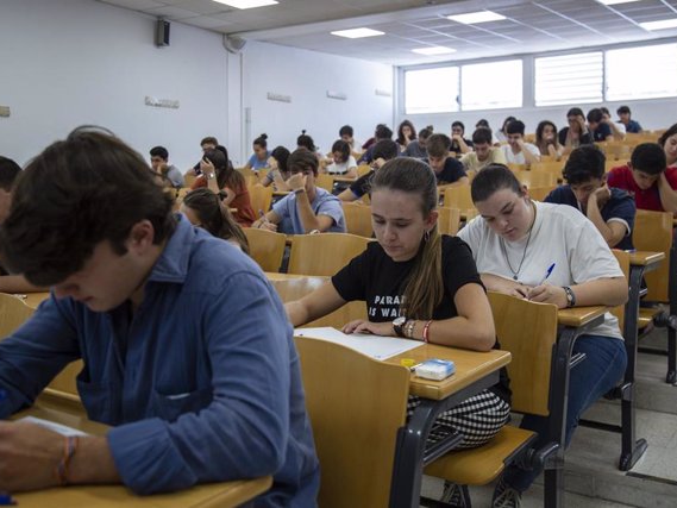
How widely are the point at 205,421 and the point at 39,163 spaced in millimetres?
396

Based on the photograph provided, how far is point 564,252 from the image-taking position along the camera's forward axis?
2447mm

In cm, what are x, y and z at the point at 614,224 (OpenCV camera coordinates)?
(118, -13, 313)

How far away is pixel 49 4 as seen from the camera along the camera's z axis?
874 centimetres

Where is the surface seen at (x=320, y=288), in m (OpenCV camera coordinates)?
(-0.05, 0.10, 2.11)

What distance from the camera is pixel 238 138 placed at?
11.9m

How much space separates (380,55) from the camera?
14.4 m

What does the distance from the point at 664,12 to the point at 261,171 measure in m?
6.53

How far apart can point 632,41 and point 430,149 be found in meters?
9.25

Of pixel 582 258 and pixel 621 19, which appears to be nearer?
pixel 582 258

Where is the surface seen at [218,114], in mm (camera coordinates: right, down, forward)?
(-1873, -2171, 11433)

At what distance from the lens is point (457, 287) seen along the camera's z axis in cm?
189

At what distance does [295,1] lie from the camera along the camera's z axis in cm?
924

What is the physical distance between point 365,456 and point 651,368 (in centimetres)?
253

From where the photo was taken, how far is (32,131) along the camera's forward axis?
866 cm

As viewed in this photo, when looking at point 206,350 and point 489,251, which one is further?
point 489,251

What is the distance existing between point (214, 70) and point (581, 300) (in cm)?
990

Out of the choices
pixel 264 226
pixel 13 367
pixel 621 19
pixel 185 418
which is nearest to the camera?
pixel 185 418

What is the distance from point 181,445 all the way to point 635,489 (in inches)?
87.1

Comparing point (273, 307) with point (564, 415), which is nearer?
point (273, 307)

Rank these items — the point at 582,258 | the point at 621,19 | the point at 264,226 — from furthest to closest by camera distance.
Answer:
the point at 621,19, the point at 264,226, the point at 582,258

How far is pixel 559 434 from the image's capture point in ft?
6.78

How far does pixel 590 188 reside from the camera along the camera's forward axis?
313 centimetres
